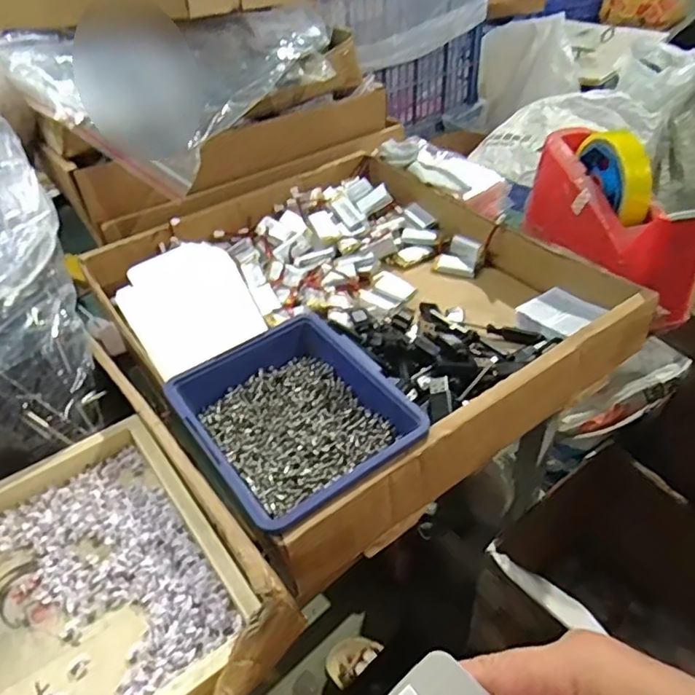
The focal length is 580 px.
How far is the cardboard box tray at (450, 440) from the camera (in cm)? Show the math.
Opposite edges: (267, 556), (650, 292)
True span: about 40.7 cm
Span in the image = sqrt((650 - 267)^2 + (556 - 292)^2) = 465 px
Depth = focal length * true span / span in the image = 580 * 40.7 / 465 = 50.8 cm
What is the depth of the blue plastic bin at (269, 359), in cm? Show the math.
Opposite edges: (214, 469), (373, 362)
True span: about 12.9 cm
Span in the image = sqrt((373 - 214)^2 + (469 - 362)^2) = 192 px
Depth = focal length * true span / span in the image = 580 * 12.9 / 192 = 39.0 cm
